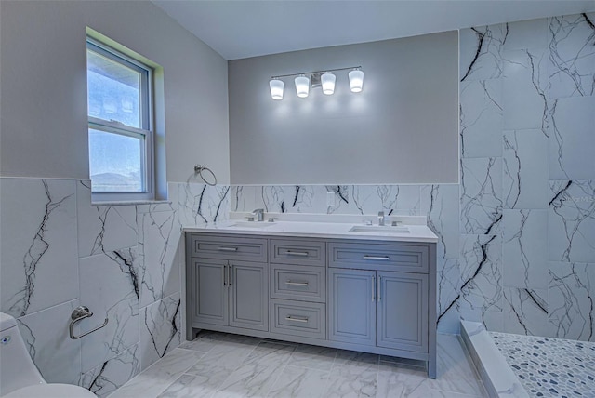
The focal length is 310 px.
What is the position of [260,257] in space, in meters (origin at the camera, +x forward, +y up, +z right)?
(2.25, -0.42, -0.27)

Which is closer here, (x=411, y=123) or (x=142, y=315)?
(x=142, y=315)

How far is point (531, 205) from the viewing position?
2363 mm

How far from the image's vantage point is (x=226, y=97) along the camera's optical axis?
9.83ft

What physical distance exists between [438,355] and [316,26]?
103 inches

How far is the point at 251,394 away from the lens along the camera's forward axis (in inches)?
69.9

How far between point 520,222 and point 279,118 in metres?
2.17

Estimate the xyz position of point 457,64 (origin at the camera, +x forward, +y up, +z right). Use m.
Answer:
(2.48, 1.08, 1.29)

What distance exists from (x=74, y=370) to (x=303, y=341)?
4.35 feet

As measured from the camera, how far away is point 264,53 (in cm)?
286

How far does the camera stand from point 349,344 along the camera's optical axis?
2.07 meters

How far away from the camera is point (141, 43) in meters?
2.01

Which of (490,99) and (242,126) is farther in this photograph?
(242,126)

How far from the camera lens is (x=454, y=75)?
248cm

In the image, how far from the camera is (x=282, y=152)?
114 inches

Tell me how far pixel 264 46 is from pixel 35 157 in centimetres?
197

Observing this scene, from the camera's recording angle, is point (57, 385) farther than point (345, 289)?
No

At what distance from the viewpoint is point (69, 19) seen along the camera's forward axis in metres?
1.56

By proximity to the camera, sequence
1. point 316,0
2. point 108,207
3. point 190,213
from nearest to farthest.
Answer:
point 108,207
point 316,0
point 190,213

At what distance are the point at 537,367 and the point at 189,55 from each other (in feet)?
10.8

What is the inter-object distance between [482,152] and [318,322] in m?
1.82

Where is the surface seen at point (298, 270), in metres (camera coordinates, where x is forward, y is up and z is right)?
(2.18, -0.50, 0.01)

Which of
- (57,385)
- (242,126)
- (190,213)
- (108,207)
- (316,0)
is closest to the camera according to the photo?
(57,385)
